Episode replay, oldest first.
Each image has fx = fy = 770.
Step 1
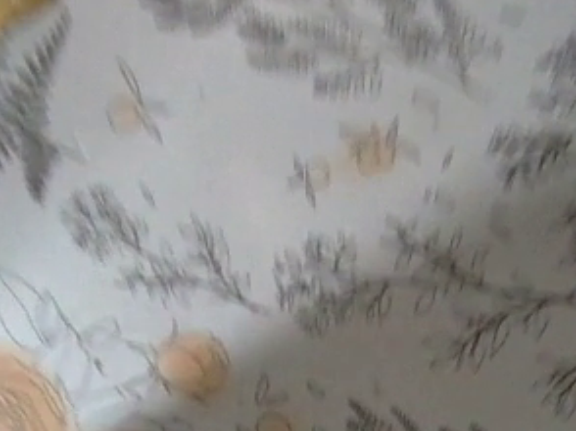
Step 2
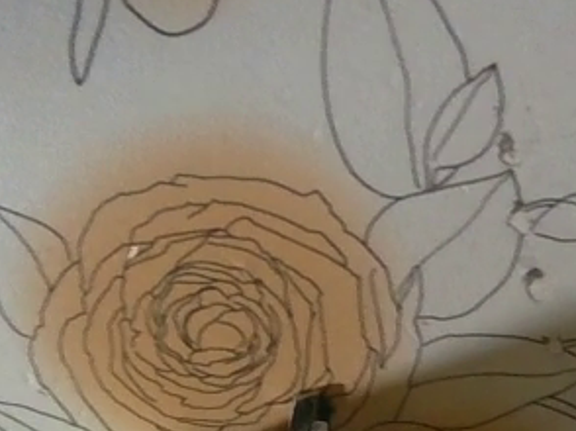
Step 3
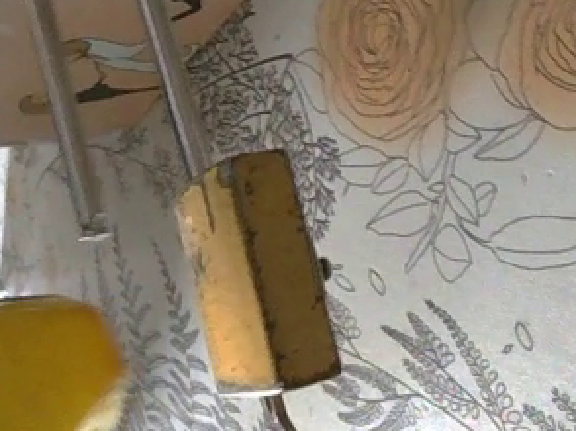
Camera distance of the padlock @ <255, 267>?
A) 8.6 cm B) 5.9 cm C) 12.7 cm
A
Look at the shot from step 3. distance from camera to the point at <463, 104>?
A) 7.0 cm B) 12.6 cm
B
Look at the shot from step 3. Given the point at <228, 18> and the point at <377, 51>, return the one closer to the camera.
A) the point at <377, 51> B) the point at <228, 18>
A
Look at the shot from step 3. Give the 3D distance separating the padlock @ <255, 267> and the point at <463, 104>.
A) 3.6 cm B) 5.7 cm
B
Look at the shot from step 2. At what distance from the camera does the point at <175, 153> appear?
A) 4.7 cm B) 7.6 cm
B
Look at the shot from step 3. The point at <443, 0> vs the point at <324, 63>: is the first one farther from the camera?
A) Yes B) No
B
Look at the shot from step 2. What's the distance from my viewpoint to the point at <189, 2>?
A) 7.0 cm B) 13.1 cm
A
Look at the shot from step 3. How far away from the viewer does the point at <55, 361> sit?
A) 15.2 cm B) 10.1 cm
A
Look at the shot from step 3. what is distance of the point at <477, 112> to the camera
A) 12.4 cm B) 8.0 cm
A
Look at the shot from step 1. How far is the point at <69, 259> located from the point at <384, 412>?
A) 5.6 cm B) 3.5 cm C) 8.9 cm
C
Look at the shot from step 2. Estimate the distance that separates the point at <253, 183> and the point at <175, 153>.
0.8 cm
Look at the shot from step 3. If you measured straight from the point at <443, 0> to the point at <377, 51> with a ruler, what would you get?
1.8 cm
